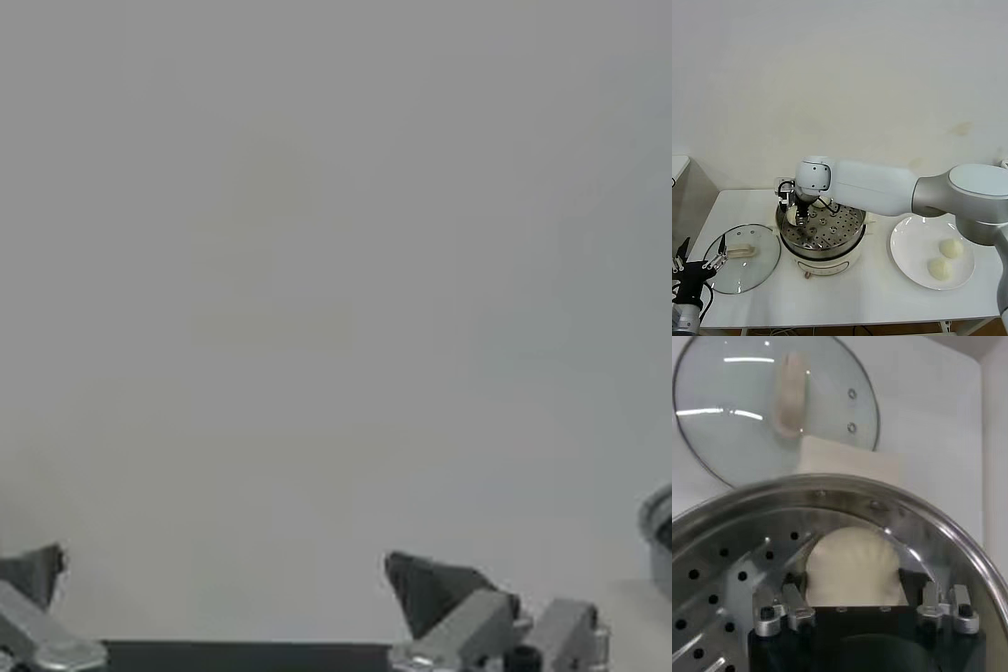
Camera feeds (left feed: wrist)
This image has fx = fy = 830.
The camera is separated from the spot at (555, 482) by 665mm.
The camera is separated from the spot at (104, 572) by 673mm.
The camera is separated from the spot at (215, 242) by 665mm.
The camera is separated from the spot at (575, 515) by 665mm.
